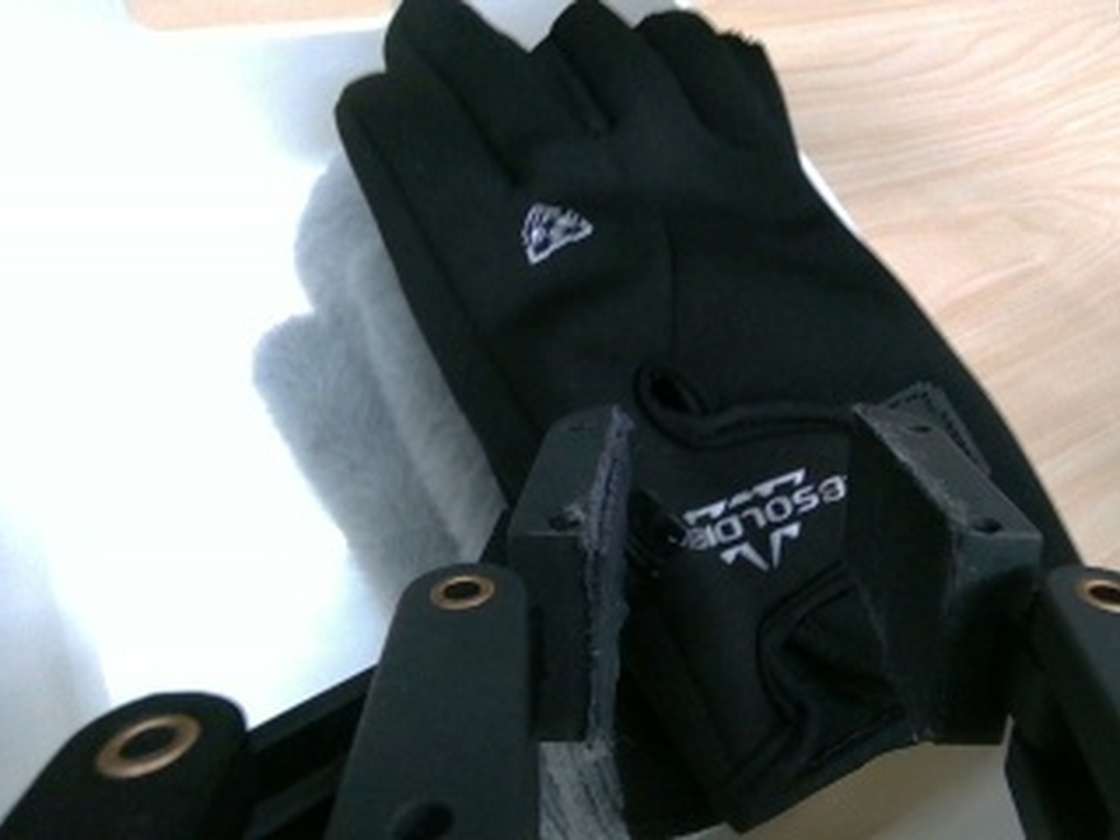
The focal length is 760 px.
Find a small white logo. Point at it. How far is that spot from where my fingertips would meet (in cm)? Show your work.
Where the fingertips would meet: pixel (737, 470), depth ≈ 11.4 cm
Small white logo: pixel (747, 519), depth ≈ 14.0 cm
Forward = object depth - fingertip depth = 14.0 - 11.4 = 2.6 cm
Right of the fingertips ≈ 0.4 cm
Down from the fingertips ≈ 1.1 cm
Distance = √(forward² + right² + down²) = √(2.6² + 0.4² + 1.1²) = 2.9 cm
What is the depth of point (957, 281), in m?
0.333
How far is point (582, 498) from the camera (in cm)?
7.9
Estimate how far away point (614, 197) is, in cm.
16.8
